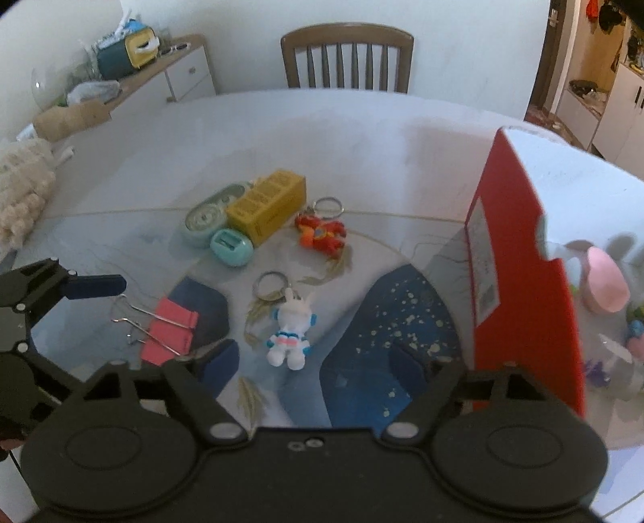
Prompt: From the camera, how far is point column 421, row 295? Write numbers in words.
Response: Twenty-two centimetres.

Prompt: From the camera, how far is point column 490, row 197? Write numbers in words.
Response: Nineteen centimetres.

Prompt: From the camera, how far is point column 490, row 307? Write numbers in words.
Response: Eighteen centimetres.

